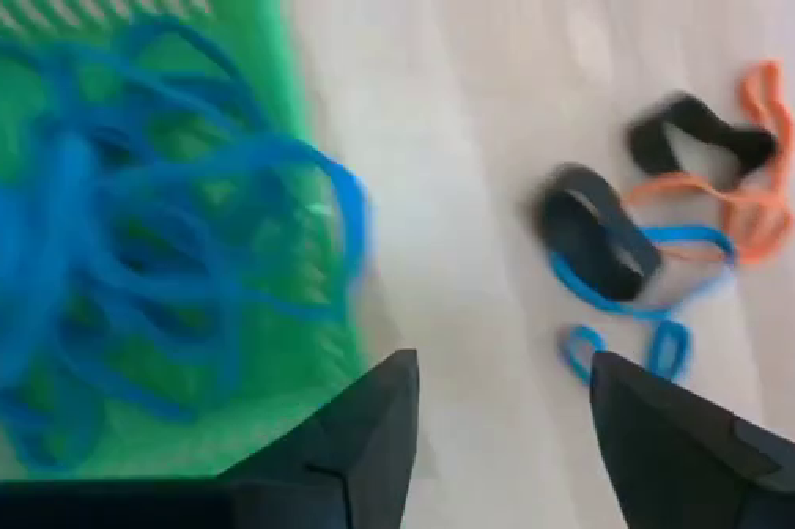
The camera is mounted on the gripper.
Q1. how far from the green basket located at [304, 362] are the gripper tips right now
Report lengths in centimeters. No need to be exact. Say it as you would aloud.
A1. Eight centimetres.

